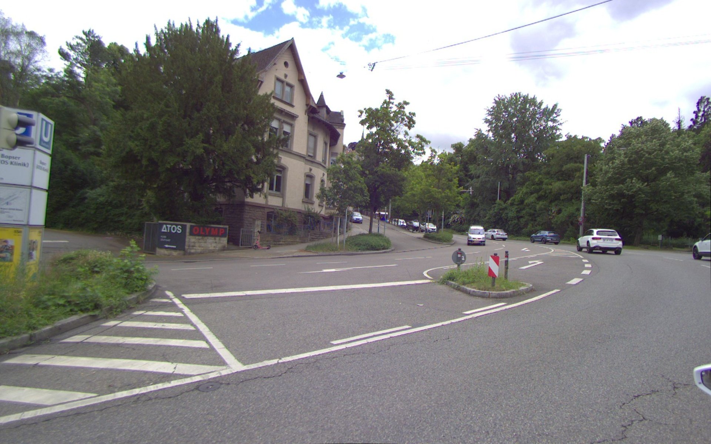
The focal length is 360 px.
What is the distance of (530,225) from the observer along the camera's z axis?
54194mm

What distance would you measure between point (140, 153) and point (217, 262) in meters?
8.08

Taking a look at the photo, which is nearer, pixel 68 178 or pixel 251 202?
pixel 251 202

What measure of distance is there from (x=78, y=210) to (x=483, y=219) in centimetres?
5935

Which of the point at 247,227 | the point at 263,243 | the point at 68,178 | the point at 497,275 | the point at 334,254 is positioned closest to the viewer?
the point at 497,275

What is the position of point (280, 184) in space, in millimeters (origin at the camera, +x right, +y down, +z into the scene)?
(-6272, -3113, 29633)

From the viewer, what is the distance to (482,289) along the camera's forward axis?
8.45 m

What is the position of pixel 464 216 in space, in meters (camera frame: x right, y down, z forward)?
(21.98, -1.65, 75.67)

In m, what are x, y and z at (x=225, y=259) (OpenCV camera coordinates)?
(-6.06, 1.56, 16.67)

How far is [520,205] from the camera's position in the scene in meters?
59.3

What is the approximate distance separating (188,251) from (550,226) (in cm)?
4808

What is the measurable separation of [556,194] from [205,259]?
191 ft

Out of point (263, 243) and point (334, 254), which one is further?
point (263, 243)

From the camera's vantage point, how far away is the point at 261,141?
22.2m

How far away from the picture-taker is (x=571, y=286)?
9558mm

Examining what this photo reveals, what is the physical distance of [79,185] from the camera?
30447 millimetres

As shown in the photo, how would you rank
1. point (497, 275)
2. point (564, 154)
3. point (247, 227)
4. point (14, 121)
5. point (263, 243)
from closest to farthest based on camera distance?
point (14, 121)
point (497, 275)
point (263, 243)
point (247, 227)
point (564, 154)

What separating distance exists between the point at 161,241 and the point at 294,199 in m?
11.0

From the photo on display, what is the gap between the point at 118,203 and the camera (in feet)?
97.0

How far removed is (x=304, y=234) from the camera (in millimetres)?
29453

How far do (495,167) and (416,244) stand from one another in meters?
44.9

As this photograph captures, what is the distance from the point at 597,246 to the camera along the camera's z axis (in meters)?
23.7
